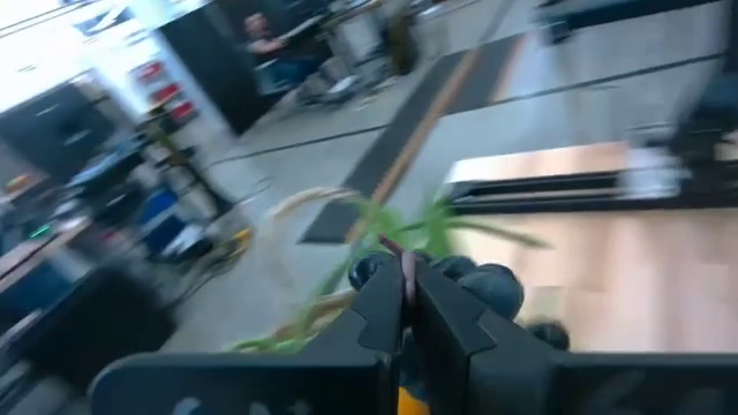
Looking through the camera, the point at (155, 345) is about 213.2 cm away.
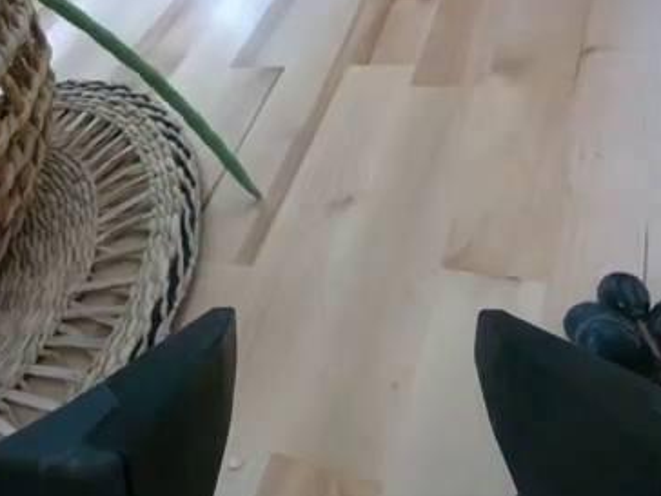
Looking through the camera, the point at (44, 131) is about 31.7 cm away.
